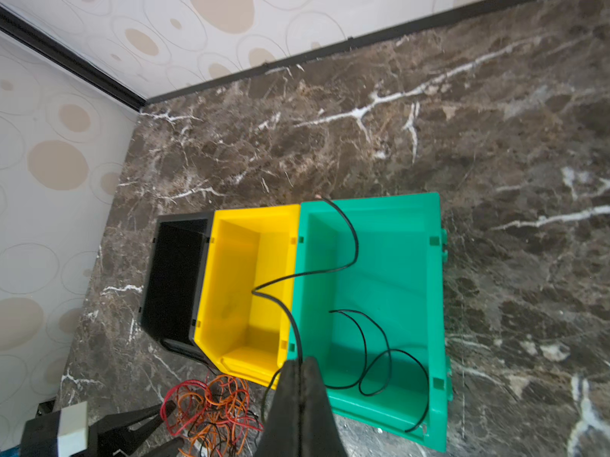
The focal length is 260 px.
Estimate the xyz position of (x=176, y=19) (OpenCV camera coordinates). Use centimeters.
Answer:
(-21.8, -33.2, 42.6)

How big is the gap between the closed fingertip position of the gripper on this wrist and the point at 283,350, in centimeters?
14.2

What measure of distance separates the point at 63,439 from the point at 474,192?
1.437 ft

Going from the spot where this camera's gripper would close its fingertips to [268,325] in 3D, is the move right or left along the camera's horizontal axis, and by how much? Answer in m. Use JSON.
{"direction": "left", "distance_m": 0.044}

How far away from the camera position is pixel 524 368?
0.207 metres

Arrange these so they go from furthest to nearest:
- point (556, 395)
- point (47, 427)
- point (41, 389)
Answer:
1. point (41, 389)
2. point (47, 427)
3. point (556, 395)

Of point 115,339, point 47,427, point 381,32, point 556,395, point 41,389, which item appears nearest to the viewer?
point 556,395

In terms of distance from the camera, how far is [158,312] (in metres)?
0.357

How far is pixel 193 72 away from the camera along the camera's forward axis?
1.788 ft

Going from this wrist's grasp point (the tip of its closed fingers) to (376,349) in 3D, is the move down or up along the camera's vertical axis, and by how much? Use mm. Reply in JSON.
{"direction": "down", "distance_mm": 64}

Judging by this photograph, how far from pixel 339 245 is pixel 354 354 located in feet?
0.362

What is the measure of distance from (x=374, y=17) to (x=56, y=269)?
2.659ft

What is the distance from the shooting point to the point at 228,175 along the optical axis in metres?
0.429

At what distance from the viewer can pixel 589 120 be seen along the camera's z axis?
8.63 inches

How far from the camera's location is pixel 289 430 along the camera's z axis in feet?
0.207

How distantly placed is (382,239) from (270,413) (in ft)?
0.763

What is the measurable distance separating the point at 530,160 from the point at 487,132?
4.5 centimetres

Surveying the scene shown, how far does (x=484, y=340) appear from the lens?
22.3 centimetres

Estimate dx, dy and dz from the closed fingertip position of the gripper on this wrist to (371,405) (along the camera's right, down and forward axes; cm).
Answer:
(5.8, 8.8, 12.0)

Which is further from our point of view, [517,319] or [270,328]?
[270,328]

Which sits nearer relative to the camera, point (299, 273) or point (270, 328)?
point (299, 273)

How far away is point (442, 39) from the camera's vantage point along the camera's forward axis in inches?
11.70

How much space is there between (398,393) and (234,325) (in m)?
0.195

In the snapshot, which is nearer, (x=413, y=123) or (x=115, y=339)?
(x=413, y=123)

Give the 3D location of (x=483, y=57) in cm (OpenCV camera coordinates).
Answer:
(18.7, -16.9, 27.1)

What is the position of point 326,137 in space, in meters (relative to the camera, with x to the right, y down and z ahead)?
(0.029, -0.116, 0.347)

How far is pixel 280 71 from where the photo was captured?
1.380 feet
